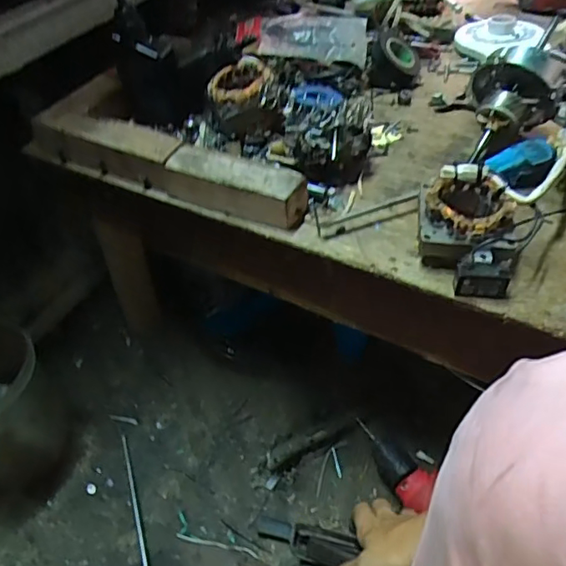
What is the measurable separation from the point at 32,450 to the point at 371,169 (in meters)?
0.482

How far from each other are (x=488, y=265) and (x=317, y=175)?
186mm

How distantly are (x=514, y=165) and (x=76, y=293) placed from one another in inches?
24.28

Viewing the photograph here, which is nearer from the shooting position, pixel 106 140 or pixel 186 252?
pixel 106 140

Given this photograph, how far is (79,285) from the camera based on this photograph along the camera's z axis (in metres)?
0.800

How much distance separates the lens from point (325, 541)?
0.519 metres

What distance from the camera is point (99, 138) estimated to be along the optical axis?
0.494 m

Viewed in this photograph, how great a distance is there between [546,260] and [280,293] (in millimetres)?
237

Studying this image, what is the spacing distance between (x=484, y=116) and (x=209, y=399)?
18.83 inches

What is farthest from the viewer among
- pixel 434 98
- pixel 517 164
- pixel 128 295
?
pixel 128 295

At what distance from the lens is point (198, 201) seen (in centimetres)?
48.1

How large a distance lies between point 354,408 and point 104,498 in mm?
328

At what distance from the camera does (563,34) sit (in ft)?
2.150

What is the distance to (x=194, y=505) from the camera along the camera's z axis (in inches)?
24.80

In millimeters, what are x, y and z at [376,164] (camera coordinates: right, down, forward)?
(92, -116, 524)

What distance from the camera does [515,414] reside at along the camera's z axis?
171mm

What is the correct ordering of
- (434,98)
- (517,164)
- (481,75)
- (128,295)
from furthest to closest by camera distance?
(128,295)
(434,98)
(481,75)
(517,164)

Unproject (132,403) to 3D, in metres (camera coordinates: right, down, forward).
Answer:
(-0.204, 0.164, 0.722)

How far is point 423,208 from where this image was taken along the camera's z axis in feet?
1.384

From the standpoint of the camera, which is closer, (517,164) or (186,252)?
(517,164)

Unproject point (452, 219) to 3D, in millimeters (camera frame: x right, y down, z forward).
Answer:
(128, -48, 402)

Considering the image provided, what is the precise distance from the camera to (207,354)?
75.1 centimetres
